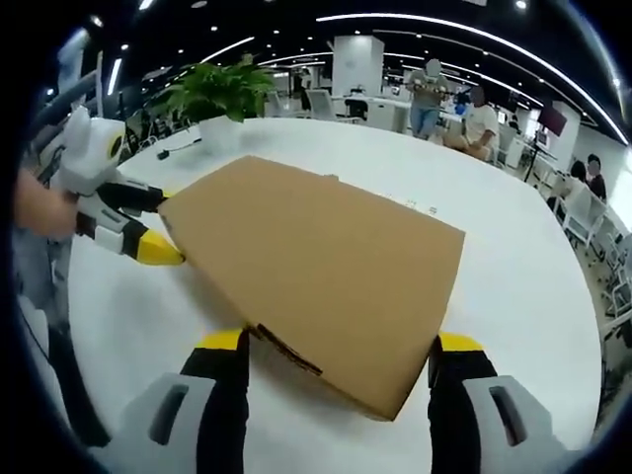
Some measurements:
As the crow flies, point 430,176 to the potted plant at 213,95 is 25 inches.
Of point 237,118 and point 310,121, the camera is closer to point 237,118.
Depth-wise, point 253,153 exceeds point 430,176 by 3 inches.
